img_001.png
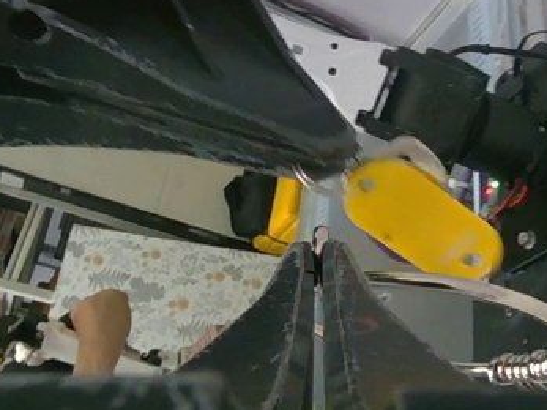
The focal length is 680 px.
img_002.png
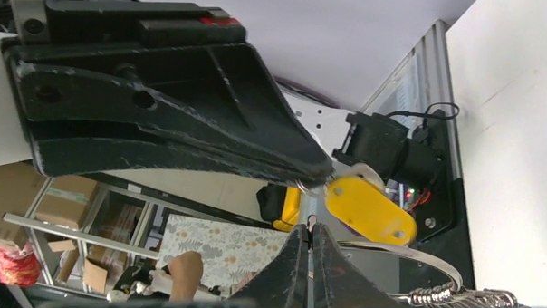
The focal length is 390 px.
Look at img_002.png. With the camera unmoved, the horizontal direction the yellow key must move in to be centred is left.
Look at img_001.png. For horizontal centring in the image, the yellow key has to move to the left.
